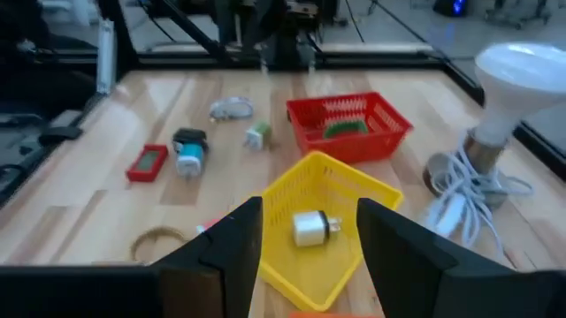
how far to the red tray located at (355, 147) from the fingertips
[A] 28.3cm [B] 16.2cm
[A]
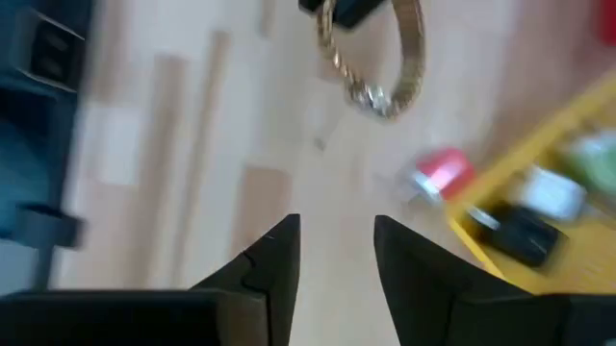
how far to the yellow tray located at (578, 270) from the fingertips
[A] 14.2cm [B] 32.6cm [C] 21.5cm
[C]
